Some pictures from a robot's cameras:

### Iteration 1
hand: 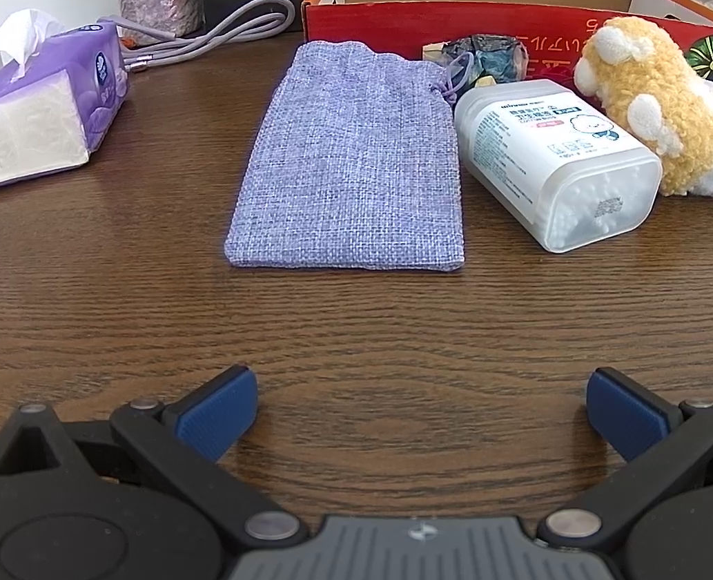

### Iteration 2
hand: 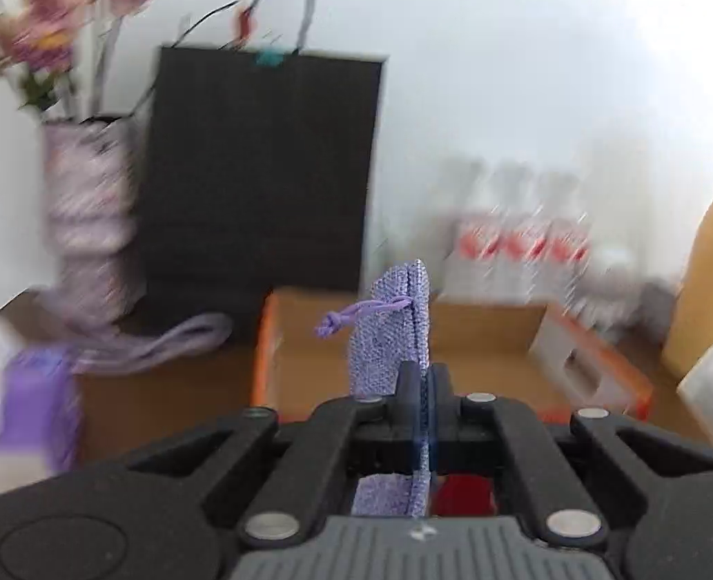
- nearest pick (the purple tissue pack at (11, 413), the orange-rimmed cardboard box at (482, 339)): The purple tissue pack.
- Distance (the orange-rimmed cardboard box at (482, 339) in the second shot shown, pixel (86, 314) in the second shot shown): 467 millimeters.
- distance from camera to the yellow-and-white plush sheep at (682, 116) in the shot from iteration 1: 182 millimeters.
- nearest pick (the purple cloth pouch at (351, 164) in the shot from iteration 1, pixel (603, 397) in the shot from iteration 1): Pixel (603, 397) in the shot from iteration 1.
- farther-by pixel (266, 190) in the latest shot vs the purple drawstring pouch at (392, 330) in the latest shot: 362 millimeters.
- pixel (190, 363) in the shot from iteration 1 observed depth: 173 millimeters.
